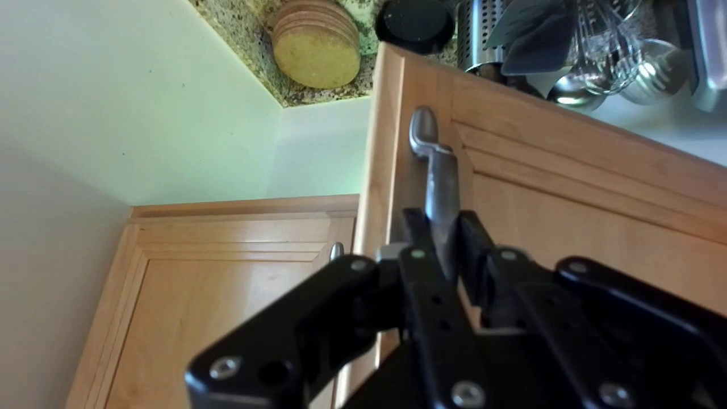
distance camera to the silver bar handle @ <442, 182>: 172 millimetres
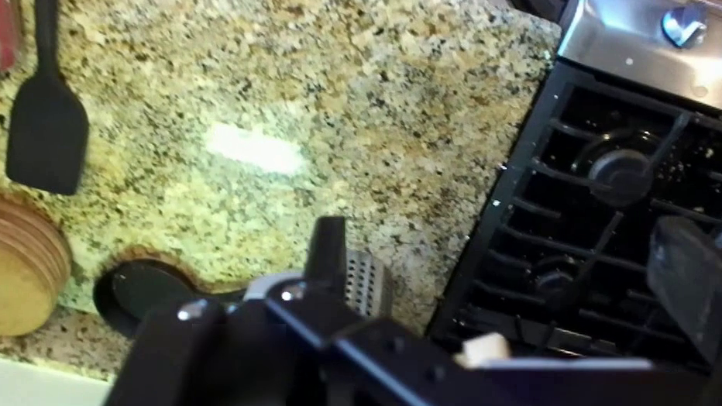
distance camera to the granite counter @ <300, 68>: 687 millimetres
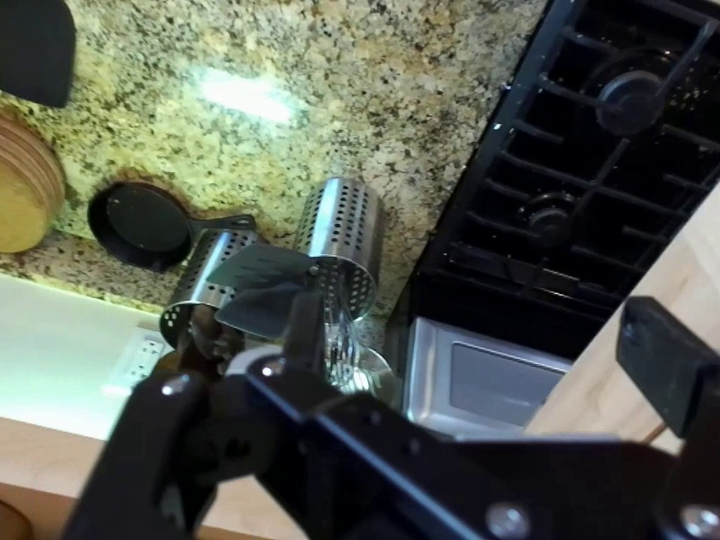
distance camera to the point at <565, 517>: 80 millimetres
